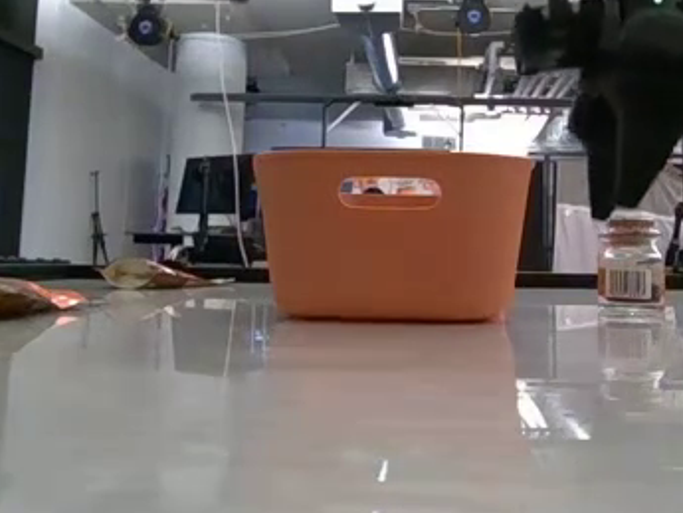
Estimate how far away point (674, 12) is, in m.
0.334
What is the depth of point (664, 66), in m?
0.353
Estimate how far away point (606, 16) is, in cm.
40.2
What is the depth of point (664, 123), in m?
0.369
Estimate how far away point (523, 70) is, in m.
0.437
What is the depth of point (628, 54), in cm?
40.1
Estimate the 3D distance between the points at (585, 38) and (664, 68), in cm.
6.6
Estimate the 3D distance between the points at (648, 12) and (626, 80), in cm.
3.8
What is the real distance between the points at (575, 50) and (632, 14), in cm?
7.9
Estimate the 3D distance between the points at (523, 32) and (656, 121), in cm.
9.9
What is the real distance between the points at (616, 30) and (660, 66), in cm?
3.5
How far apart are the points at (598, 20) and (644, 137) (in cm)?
8.5
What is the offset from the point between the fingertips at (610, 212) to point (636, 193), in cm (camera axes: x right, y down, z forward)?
0.4, -1.3, -3.9
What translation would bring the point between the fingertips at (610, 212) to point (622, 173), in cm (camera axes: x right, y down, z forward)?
-0.4, -2.4, -4.0
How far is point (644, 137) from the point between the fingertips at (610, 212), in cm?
6.2
